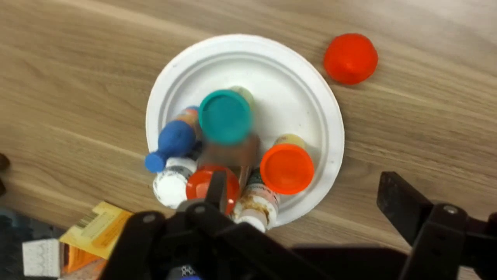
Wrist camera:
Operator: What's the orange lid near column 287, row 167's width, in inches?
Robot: about 2.0 inches
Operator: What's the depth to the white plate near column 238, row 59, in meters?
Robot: about 0.288 meters
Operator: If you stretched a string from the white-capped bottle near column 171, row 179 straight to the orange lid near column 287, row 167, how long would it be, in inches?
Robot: about 4.3 inches
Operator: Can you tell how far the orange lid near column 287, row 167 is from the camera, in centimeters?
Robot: about 26.8 centimeters
